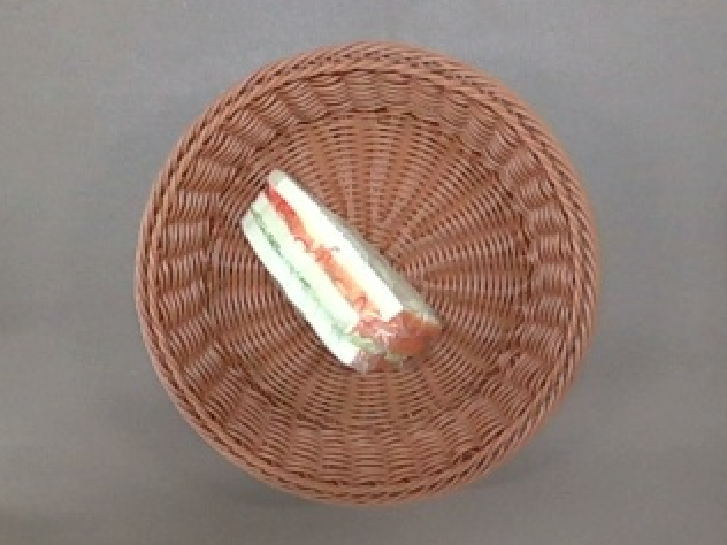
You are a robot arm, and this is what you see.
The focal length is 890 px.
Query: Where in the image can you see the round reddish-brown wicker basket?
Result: <511, 178>
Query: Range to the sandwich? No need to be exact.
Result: approx. 519 mm
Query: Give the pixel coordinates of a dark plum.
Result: not in view
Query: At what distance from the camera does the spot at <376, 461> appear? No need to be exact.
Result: approx. 600 mm
